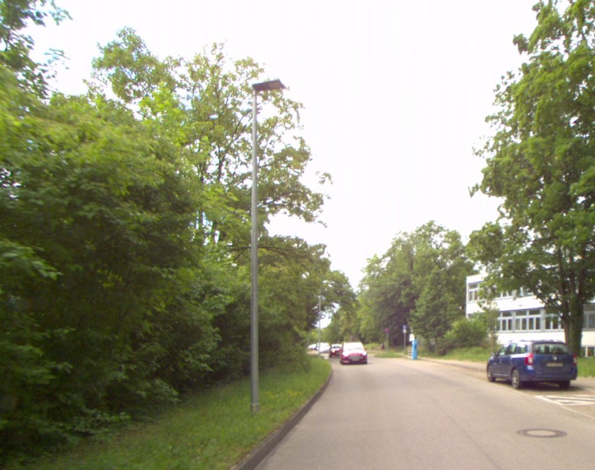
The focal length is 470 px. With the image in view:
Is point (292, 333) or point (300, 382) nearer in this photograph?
point (300, 382)

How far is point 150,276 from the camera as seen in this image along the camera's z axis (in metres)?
8.17

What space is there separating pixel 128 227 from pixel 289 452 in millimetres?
3893

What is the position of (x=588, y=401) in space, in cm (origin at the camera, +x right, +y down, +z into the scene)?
(749, 410, 1044)

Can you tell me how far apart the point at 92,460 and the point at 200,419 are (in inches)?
115

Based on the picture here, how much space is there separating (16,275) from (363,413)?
7.79 meters

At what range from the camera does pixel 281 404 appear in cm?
995

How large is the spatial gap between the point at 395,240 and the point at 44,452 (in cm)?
7223

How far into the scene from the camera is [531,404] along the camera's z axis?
34.6 feet

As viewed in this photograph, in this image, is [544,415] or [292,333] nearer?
[544,415]

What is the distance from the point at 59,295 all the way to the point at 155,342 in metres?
3.85

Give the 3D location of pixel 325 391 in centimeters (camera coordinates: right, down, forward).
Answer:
(93, 509, 1516)

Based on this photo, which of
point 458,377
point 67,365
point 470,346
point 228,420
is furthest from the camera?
point 470,346

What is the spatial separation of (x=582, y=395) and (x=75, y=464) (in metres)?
12.2

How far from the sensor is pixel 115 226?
231 inches

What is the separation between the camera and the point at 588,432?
7.04 metres

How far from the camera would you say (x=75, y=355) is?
7622mm

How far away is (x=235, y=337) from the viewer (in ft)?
56.0

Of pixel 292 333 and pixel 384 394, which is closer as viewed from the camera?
pixel 384 394

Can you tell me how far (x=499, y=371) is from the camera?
14195 mm

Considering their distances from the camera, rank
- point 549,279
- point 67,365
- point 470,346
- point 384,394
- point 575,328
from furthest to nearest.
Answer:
point 470,346
point 549,279
point 575,328
point 384,394
point 67,365

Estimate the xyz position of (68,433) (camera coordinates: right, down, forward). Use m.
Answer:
(-3.04, 2.70, 6.73)

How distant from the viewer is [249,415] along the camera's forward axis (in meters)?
8.35
